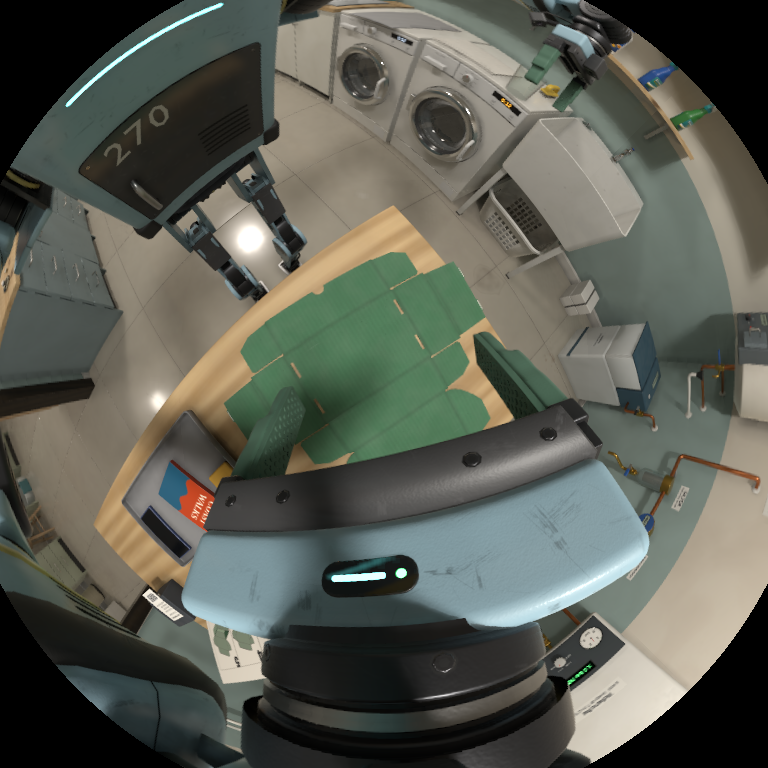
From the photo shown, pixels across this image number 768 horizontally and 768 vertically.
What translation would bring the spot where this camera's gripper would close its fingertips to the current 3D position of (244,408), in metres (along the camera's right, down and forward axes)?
(-0.244, 0.049, 0.258)

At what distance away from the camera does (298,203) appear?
1158 millimetres

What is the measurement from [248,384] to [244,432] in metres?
0.087

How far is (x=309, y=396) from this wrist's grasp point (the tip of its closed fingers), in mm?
306

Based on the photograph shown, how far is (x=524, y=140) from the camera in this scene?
605mm

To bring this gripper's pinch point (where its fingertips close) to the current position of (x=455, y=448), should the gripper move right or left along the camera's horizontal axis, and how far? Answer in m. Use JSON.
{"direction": "right", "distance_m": 0.018}

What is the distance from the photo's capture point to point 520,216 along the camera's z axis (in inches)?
51.41

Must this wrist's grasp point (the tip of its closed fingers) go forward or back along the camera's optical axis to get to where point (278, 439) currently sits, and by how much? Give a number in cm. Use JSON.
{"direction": "back", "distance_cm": 3.1}

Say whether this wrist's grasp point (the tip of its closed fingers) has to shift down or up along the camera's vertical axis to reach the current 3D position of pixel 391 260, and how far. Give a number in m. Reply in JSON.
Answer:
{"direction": "up", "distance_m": 0.217}

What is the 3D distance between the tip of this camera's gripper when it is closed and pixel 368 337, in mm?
297

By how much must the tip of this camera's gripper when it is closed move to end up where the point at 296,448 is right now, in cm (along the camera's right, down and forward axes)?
(-15.5, 12.0, 28.3)

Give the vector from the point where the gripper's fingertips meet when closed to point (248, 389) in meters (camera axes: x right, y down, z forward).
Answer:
(-0.234, 0.015, 0.257)

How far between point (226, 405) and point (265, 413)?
0.251ft

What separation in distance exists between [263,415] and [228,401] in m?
0.071

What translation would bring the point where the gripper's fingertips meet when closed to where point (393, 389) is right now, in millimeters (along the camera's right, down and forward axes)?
(17, 15, 302)

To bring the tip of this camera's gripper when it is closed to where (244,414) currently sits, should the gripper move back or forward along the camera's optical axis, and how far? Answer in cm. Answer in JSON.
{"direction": "forward", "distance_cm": 25.8}

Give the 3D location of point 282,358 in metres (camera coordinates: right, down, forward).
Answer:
(-0.171, -0.043, 0.416)

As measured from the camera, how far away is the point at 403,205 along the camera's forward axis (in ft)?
4.143

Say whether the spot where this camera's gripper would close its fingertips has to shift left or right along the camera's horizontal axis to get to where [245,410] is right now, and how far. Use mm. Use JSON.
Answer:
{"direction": "left", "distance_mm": 242}

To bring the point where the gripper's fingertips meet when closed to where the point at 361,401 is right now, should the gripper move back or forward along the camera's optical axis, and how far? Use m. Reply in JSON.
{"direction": "forward", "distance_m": 0.294}
